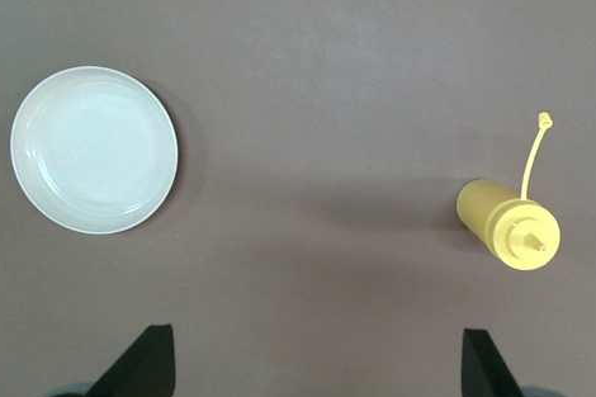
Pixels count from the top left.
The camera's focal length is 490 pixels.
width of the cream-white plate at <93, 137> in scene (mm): 195
